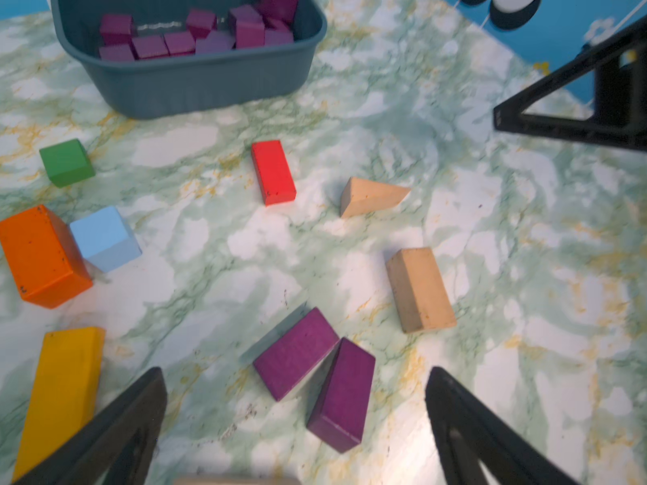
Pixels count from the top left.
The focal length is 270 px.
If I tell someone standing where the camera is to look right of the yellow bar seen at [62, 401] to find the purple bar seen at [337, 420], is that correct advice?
yes
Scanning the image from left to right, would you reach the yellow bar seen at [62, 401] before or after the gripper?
before
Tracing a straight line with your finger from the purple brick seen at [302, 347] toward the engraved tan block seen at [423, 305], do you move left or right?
right
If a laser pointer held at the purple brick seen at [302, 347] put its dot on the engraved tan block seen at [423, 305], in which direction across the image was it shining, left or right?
right
